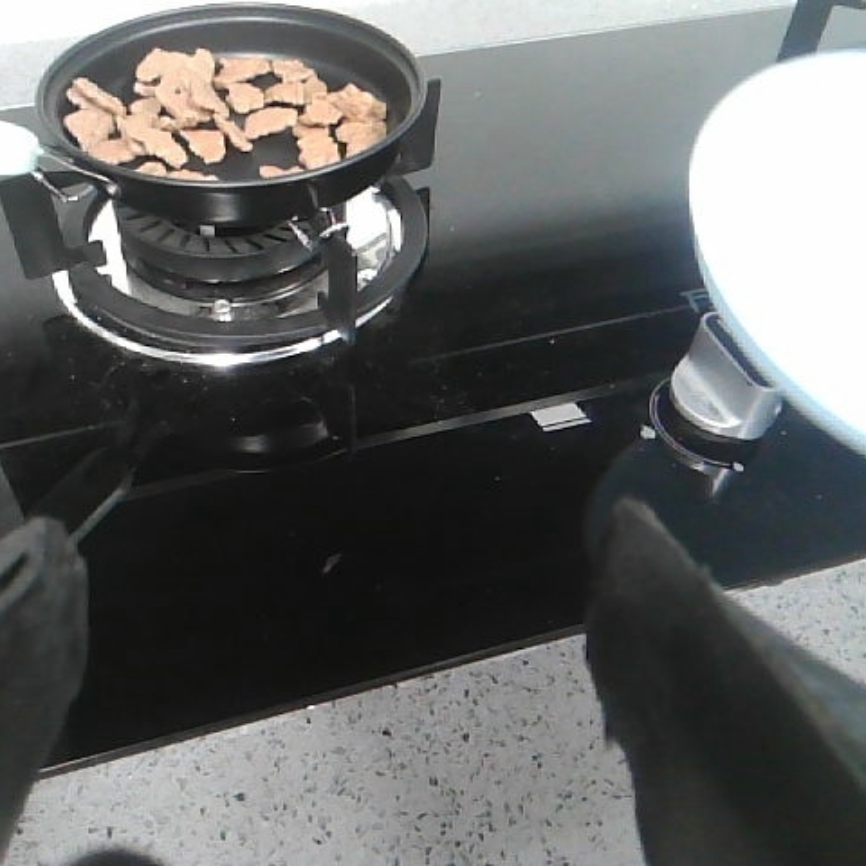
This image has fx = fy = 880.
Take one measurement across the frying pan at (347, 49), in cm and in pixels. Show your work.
Actual span ≈ 15.7 cm
Opposite edges: (38, 114), (419, 114)
Span in the image = 419 - 38 = 381 px
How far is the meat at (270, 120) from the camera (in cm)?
40.7
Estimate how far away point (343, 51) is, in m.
0.428
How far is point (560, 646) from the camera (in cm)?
29.6
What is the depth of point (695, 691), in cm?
8.6
